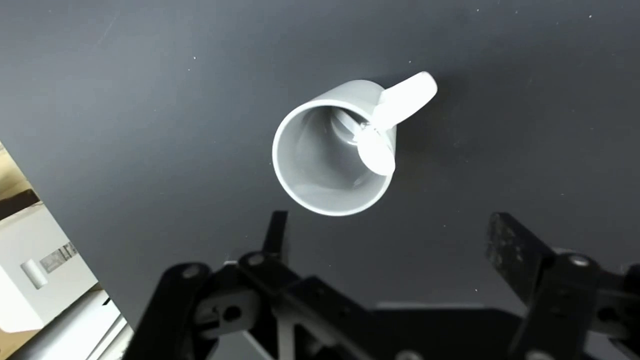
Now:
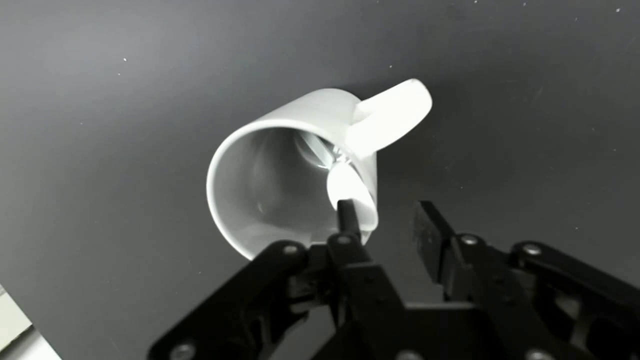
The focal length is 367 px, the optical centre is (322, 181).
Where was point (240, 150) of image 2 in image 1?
[296, 125]
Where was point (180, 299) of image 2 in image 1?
[229, 261]
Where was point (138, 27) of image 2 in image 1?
[205, 33]
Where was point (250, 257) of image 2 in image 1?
[303, 203]
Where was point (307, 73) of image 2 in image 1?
[341, 68]
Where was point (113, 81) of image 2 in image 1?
[183, 76]
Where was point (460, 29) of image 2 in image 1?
[465, 30]
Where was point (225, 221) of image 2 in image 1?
[285, 178]
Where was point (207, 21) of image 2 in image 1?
[262, 27]
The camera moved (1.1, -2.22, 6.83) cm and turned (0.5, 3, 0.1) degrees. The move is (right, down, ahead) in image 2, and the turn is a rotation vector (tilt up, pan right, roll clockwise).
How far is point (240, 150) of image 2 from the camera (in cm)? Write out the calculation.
Match in image 1: (296, 125)
Lens distortion: small
With the camera's turn undone = (296, 125) rotated by (-0.5, -3, -0.1) degrees = (277, 128)
Shift in x = 277 - 240 = 37 px
Pixels from centre = 277 - 322 = -45 px
Depth = (focal length * move right - pixels from centre * move ahead) / shift = (367 * 1.1 - (-45) * 6.83) / 37 = (403.7 - (-307.35)) / 37 = 711.05 / 37 = 19.2 cm
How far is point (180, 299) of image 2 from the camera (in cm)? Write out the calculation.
Match in image 1: (229, 261)
Lens distortion: small
With the camera's turn undone = (229, 261) rotated by (-0.5, -3, -0.1) degrees = (208, 266)
Shift in y = 266 - 299 = -33 px
Pixels from centre = 266 - 181 = 85 px
Depth = (focal length * move down - pixels from centre * move ahead) / shift = (367 * (-2.22) - 85 * 6.83) / (-33) = (-814.74 - 580.55) / (-33) = -1395.29 / (-33) = 42.3 cm
